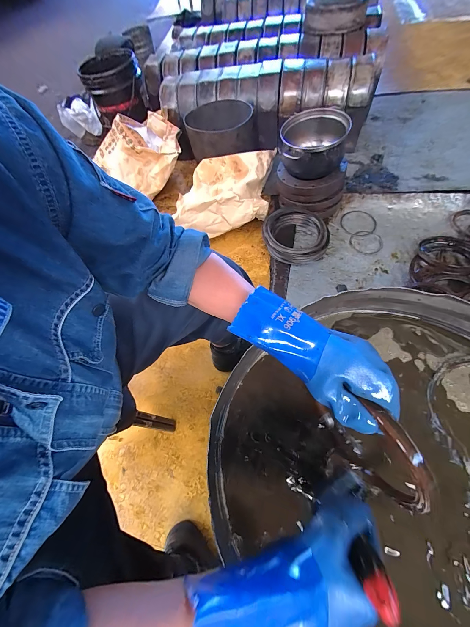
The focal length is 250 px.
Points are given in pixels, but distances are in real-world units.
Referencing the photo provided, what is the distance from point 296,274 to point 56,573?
0.847 metres

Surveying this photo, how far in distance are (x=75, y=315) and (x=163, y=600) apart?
283 mm

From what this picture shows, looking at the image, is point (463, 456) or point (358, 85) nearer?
point (463, 456)

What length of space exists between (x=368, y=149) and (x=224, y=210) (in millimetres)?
767

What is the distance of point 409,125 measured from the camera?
49.92 inches

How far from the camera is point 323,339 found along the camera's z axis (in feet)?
0.932

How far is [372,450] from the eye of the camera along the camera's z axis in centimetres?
40.4

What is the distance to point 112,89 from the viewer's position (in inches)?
53.04

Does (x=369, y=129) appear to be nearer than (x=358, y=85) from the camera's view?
No

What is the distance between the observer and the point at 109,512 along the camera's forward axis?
1.195ft

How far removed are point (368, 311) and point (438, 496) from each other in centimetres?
30.9

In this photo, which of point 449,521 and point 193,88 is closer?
point 449,521

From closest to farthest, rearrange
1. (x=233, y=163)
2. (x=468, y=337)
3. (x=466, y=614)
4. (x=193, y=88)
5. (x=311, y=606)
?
(x=311, y=606)
(x=466, y=614)
(x=468, y=337)
(x=233, y=163)
(x=193, y=88)

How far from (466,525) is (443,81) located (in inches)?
89.69

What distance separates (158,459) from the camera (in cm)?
70.1

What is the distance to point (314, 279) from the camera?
88.0 cm

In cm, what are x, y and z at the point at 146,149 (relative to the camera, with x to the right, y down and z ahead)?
(-37.2, -68.5, 109.2)

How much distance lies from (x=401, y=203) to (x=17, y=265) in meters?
1.168

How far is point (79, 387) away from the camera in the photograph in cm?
24.2

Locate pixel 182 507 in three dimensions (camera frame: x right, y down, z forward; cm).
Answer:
(-13.4, 50.2, 63.7)

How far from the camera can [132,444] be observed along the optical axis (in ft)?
2.389

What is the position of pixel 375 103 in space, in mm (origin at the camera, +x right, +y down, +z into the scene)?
(727, -1087, 1369)

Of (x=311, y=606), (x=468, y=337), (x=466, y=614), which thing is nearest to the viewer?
(x=311, y=606)
